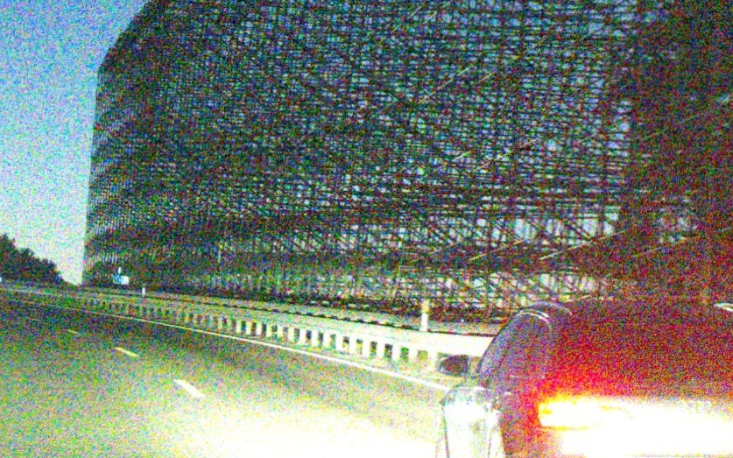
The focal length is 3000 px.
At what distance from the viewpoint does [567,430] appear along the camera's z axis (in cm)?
1475

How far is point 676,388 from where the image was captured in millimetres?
14775

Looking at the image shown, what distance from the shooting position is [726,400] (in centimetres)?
1483

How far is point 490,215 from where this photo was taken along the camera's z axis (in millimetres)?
68135

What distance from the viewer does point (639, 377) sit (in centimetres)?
1495

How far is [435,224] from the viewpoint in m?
75.8

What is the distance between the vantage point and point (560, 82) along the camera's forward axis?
7144 centimetres

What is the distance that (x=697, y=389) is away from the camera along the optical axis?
48.5ft

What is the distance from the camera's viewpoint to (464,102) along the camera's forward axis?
250 feet
